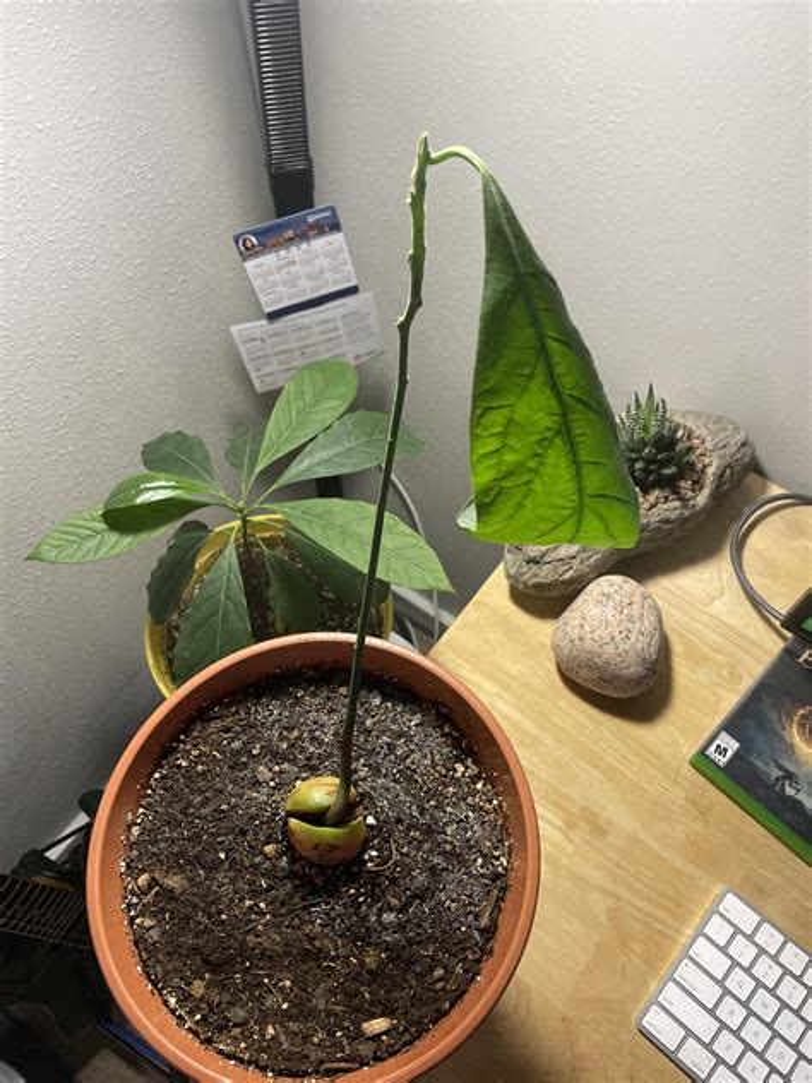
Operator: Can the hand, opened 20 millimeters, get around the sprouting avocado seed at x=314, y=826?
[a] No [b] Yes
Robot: [a] No
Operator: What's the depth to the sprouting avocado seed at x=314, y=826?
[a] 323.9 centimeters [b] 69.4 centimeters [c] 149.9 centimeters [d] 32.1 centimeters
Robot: [b] 69.4 centimeters
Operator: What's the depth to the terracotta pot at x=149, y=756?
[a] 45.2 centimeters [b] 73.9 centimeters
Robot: [b] 73.9 centimeters
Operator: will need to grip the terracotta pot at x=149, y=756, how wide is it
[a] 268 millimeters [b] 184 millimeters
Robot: [a] 268 millimeters
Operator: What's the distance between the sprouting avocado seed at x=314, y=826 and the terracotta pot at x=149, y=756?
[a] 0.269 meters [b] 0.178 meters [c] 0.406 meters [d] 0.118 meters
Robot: [d] 0.118 meters
